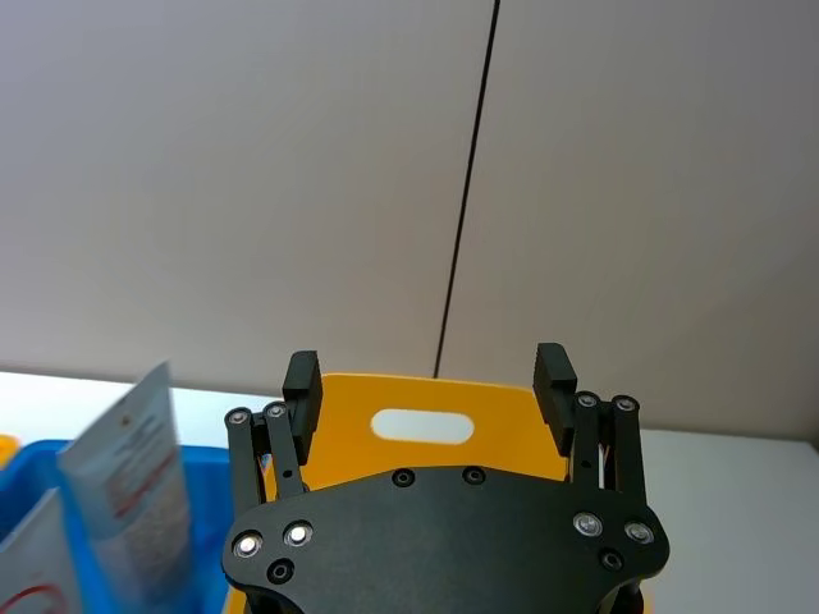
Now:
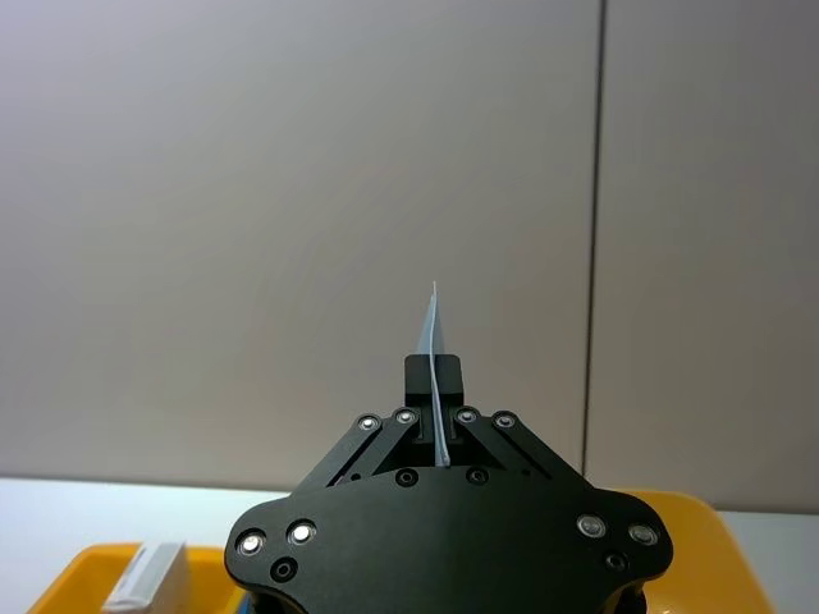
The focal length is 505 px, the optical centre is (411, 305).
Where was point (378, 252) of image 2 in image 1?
[235, 63]
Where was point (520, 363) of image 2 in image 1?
[392, 233]
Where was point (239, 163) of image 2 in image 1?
out of view
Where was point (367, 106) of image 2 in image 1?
out of view
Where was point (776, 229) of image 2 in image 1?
[676, 115]
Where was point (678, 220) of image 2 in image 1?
[584, 85]
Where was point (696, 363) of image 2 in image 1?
[574, 256]
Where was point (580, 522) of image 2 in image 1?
on the gripper
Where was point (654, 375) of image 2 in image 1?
[531, 264]
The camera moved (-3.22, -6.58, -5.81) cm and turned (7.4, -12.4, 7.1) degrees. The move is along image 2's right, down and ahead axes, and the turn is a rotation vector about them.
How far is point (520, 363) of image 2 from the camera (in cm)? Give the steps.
Match in image 1: (392, 233)
Lens distortion: small
With the camera's turn undone = (392, 233) rotated by (-7.4, 12.4, -7.1) degrees = (497, 294)
Parallax in y = 294 - 363 = -69 px
Pixels from centre = 294 - 305 = -11 px
Depth = (focal length * move down - pixels from centre * move ahead) / parallax = (505 * (-6.58) - (-11) * (-5.81)) / (-69) = (-3322.9 - 63.91) / (-69) = -3386.81 / (-69) = 49.1 cm
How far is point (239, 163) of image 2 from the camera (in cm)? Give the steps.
Match in image 1: out of view, so can't triangulate
Depth by eye: about 44.9 cm
